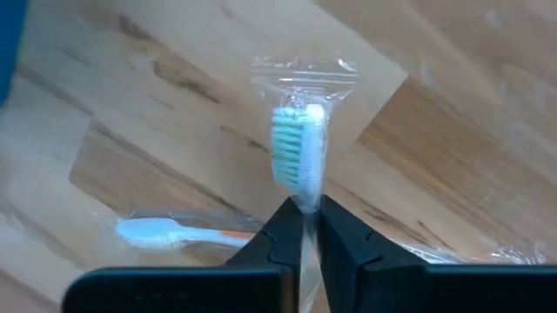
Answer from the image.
- For the surface at x=47, y=69 and the surface at x=526, y=99, which is farther from the camera?
- It's the surface at x=47, y=69.
- Let me know the depth of the surface at x=114, y=121. I need it in metres.
- Roughly 0.125 meters from the viewpoint.
- How far does the camera sit from the surface at x=338, y=14 (metres)?
- It's 0.097 meters away.
- distance from camera to the surface at x=50, y=47 (metres)?
- The camera is 0.119 meters from the surface at x=50, y=47.
- What depth would a depth sensor at the camera report for the surface at x=287, y=39 (metres)?
- 0.103 meters from the camera.
- What distance separates the surface at x=426, y=124 from the camera (metres)?
- The camera is 0.104 meters from the surface at x=426, y=124.
